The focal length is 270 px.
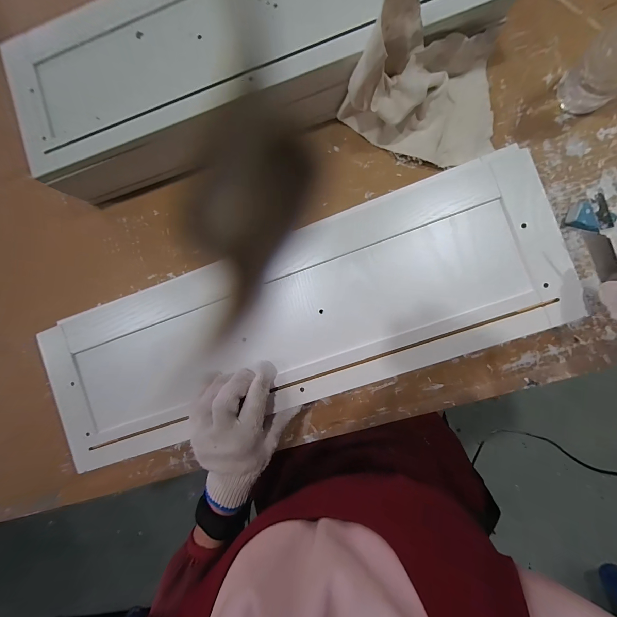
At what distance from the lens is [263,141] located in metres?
0.390

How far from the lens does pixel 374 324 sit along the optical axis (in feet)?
0.969

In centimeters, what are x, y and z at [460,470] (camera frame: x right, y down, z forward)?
(21.3, 22.8, 37.9)

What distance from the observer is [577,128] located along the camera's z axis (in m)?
0.343

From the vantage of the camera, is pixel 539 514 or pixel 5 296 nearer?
pixel 5 296

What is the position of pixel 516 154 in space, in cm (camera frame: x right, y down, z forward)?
(21.0, -15.6, 27.3)

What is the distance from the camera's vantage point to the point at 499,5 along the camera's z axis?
288 millimetres

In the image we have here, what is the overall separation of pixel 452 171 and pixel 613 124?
0.814 feet

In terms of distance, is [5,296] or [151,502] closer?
[5,296]

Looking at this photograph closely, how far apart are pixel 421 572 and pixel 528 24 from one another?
59.4 cm

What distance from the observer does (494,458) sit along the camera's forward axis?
1.140m

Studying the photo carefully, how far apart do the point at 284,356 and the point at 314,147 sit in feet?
0.969

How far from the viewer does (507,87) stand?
35.3 centimetres

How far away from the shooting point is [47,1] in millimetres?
526

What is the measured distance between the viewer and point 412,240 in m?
0.290

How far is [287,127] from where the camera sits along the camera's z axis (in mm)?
379

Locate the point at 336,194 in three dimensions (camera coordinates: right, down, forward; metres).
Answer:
(0.039, -0.160, 0.377)

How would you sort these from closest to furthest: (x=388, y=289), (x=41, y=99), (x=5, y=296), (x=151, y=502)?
1. (x=388, y=289)
2. (x=41, y=99)
3. (x=5, y=296)
4. (x=151, y=502)

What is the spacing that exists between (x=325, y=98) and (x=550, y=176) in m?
0.310

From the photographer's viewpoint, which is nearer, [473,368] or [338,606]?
[338,606]

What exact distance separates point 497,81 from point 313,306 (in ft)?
1.265

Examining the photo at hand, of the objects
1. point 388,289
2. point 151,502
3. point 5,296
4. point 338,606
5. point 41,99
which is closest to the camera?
point 338,606
